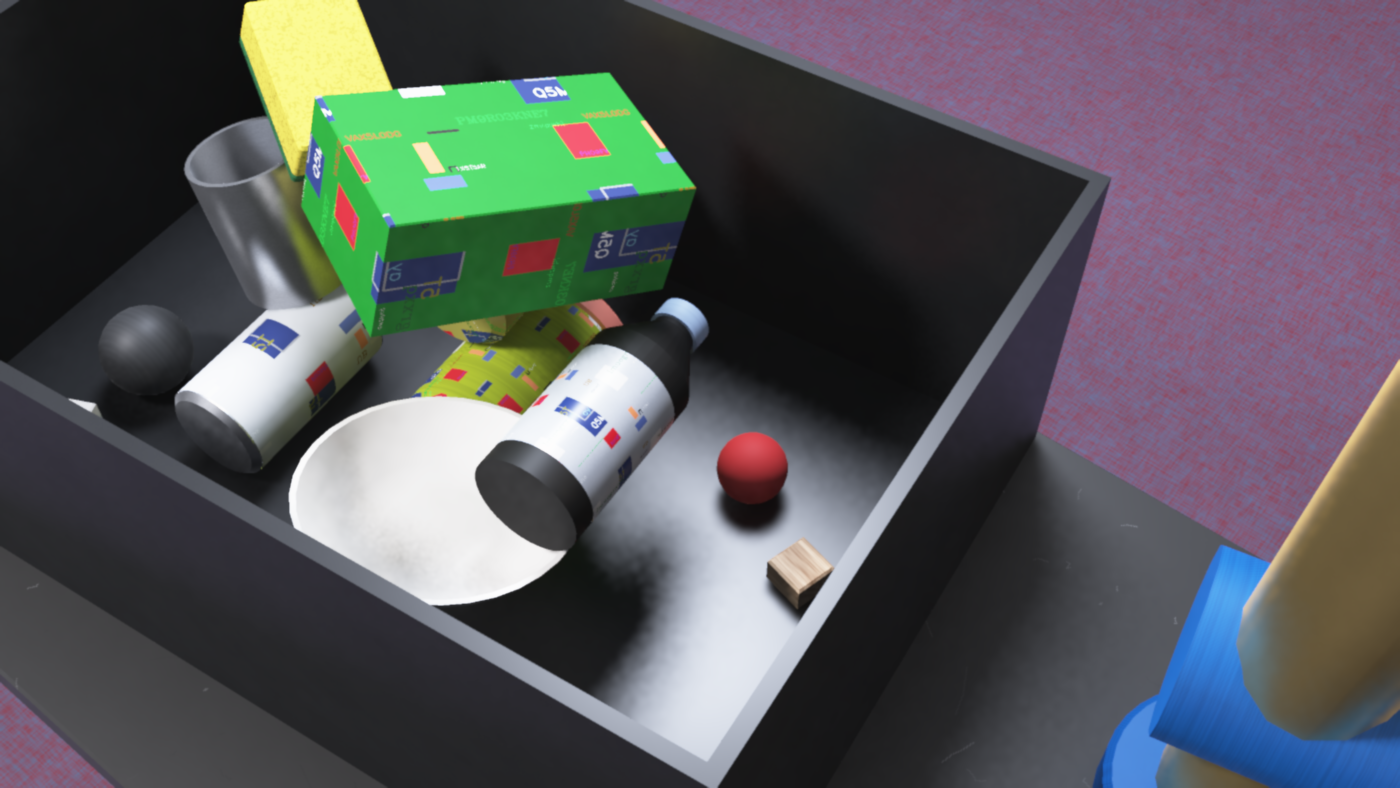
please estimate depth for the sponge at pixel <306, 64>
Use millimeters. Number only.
872
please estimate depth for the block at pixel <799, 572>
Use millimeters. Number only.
877
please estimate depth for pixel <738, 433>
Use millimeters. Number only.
964
